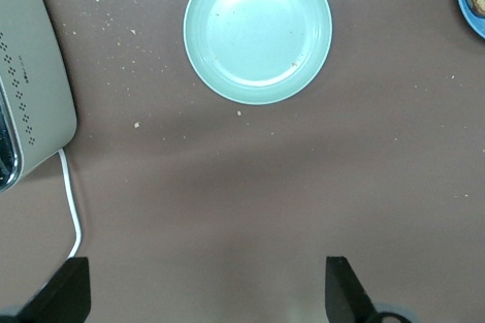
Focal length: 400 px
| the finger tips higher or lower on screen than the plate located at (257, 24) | Lower. |
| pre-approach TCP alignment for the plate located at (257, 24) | 41 millimeters right, 151 millimeters up. |
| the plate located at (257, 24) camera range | 549 millimeters. |
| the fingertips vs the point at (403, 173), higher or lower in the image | Lower. |
